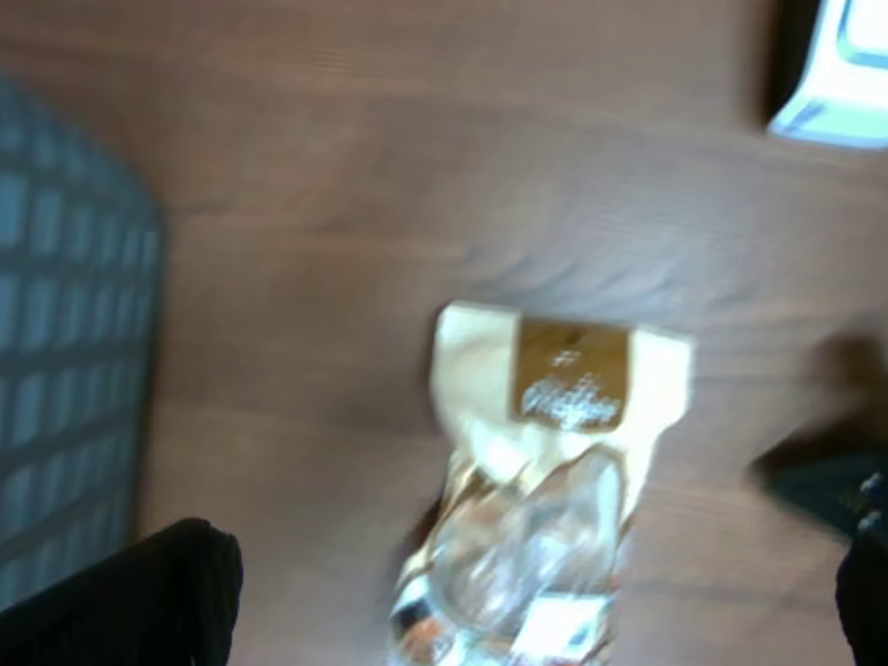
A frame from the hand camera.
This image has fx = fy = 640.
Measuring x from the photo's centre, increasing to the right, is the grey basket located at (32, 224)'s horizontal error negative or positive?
negative
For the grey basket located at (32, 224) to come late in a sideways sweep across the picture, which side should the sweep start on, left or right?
right
